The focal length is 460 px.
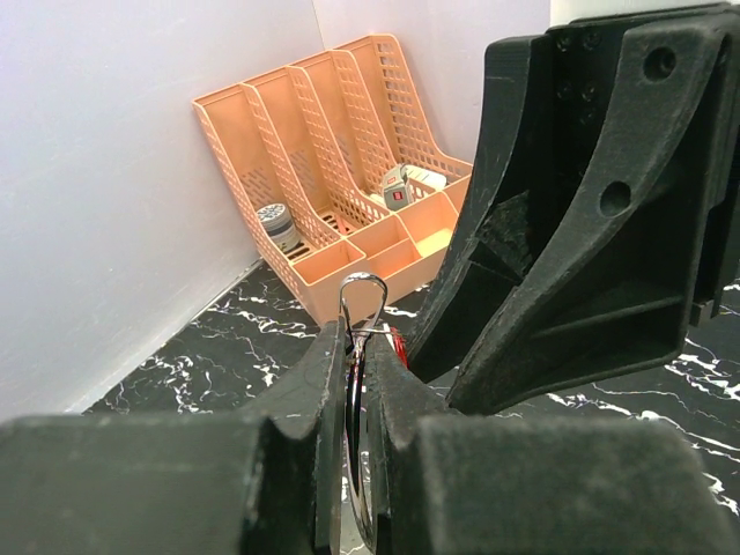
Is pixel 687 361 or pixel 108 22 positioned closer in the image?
pixel 687 361

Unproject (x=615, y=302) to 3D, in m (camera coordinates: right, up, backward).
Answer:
(0.077, -0.007, -0.136)

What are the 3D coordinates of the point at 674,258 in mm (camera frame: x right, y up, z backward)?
(91, 7, -130)

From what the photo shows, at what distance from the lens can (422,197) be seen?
697 millimetres

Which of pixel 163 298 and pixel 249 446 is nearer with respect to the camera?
pixel 249 446

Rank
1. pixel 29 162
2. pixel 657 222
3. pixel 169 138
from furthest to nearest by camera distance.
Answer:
1. pixel 169 138
2. pixel 29 162
3. pixel 657 222

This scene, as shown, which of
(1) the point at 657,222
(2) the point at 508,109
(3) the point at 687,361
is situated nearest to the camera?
(1) the point at 657,222

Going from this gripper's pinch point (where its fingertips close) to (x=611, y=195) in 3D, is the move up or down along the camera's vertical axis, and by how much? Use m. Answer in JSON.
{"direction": "up", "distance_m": 0.042}

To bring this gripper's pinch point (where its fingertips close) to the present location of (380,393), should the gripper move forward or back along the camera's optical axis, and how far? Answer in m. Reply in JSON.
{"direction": "back", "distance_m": 0.060}

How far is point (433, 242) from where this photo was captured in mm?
666

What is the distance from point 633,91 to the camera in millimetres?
115

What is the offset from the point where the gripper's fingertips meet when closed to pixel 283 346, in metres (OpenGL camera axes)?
(-0.101, -0.068, -0.453)

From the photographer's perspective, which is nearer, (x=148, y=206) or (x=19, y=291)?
(x=19, y=291)

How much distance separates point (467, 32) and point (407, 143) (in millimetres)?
209

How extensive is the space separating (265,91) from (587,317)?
696 millimetres

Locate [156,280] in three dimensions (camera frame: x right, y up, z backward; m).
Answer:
(-0.309, 0.001, -0.681)

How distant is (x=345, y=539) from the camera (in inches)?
15.06

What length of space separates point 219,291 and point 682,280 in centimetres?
69.8

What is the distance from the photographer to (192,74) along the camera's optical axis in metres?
0.672

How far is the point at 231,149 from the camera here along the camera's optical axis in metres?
0.728

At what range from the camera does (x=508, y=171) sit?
0.153 meters

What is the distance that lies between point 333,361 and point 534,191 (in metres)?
0.100

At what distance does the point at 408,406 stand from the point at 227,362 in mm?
562

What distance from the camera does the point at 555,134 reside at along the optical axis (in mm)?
156

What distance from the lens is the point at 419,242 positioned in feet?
2.195

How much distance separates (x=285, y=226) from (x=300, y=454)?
0.742m

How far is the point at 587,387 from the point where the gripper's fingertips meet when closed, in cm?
37.7
